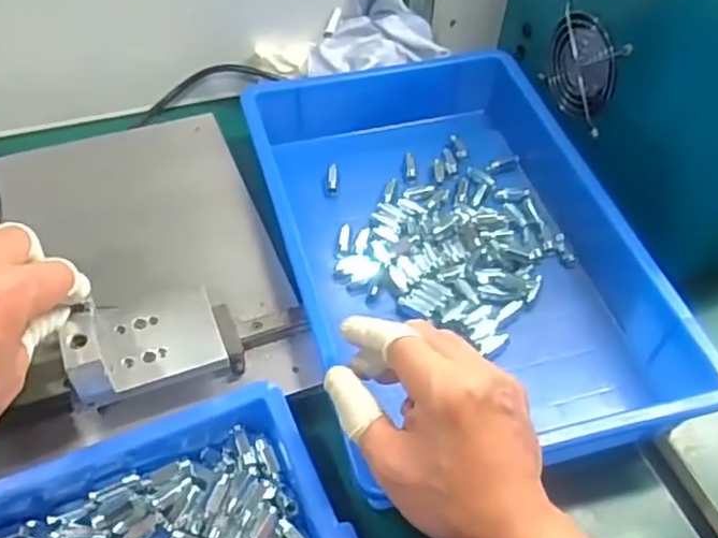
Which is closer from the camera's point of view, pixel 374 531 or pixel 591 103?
pixel 374 531

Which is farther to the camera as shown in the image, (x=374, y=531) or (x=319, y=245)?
(x=319, y=245)

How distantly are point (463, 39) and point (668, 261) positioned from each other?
11.64 inches

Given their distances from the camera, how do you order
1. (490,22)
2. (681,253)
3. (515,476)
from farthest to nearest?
(490,22), (681,253), (515,476)

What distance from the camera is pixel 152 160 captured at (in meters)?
0.590

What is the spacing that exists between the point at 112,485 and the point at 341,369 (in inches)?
6.13

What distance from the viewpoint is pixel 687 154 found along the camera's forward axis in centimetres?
50.5

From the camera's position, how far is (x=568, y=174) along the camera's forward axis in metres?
0.578

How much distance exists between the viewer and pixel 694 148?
0.498 meters

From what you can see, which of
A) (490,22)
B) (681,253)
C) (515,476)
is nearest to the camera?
(515,476)

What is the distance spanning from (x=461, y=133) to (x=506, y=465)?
36.6 centimetres

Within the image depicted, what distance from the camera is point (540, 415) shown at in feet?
1.599

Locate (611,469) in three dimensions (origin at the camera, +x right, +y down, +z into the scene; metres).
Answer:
(0.164, 0.130, 0.461)

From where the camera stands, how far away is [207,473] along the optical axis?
430mm

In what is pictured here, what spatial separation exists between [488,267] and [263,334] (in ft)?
0.604

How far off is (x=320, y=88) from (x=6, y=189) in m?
0.267

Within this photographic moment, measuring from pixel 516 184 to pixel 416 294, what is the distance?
0.500ft

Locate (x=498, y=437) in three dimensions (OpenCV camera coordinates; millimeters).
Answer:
(69, 84, 352)

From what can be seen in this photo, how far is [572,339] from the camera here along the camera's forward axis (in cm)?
51.8

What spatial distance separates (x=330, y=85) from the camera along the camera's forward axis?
61.7 cm

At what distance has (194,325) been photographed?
44.5 centimetres

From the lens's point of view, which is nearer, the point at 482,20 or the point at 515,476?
the point at 515,476

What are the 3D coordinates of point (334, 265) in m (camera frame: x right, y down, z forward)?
(-0.019, -0.003, 0.545)
